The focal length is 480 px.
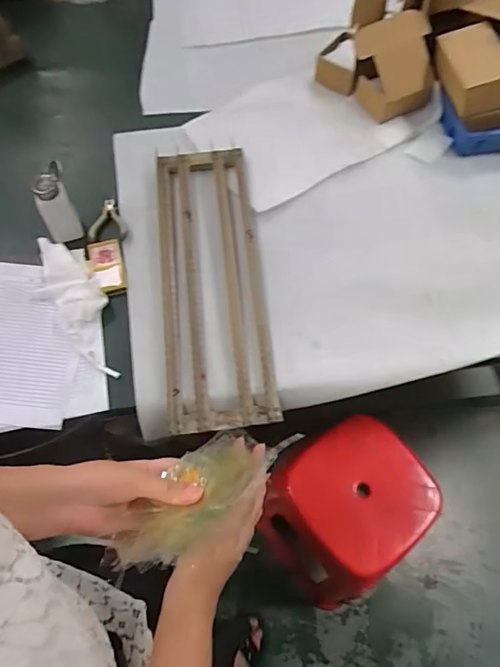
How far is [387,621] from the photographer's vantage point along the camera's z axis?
1223 millimetres

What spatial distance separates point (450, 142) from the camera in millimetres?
976

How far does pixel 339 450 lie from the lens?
0.99m

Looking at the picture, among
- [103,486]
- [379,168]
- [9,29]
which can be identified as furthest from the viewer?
[9,29]

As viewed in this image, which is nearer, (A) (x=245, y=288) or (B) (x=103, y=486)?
(B) (x=103, y=486)

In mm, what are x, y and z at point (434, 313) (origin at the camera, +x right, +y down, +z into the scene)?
(311, -33, 802)

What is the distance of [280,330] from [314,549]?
2.183 ft

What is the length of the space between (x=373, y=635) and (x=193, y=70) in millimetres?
1511

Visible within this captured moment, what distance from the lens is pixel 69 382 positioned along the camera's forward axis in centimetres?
76.7

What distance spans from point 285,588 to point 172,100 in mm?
1333

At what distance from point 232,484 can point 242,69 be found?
1.11m

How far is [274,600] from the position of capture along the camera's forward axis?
48.71 inches

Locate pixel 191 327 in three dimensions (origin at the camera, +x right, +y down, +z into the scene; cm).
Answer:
(-9.9, -0.9, 80.1)

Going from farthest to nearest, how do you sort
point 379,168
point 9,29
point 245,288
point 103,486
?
point 9,29
point 379,168
point 245,288
point 103,486

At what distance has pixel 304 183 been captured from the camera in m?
1.01

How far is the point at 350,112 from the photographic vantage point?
3.392ft

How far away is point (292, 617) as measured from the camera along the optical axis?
4.052ft

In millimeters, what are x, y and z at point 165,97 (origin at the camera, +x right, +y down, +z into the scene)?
(-231, -644, 1295)

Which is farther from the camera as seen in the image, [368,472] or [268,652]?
[268,652]

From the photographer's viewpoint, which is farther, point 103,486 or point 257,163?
point 257,163

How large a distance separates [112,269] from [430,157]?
667mm

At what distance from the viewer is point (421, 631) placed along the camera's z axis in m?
1.21

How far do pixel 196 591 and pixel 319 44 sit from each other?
119.5 cm
